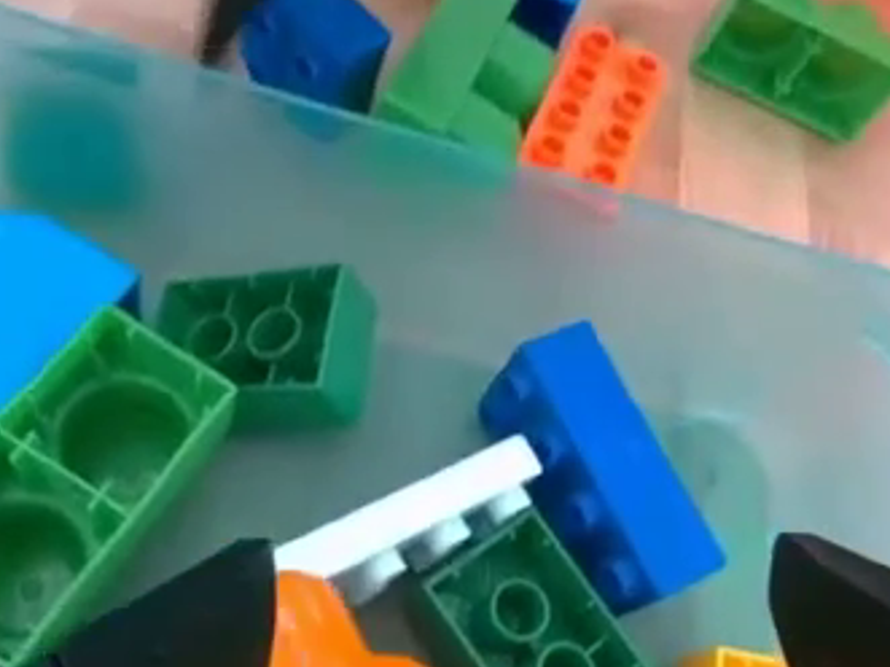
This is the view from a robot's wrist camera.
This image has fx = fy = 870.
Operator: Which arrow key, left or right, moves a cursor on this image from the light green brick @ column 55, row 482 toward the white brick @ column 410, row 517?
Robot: right
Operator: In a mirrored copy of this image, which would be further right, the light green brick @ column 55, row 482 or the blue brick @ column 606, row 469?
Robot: the light green brick
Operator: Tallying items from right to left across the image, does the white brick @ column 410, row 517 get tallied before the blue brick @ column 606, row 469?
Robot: no
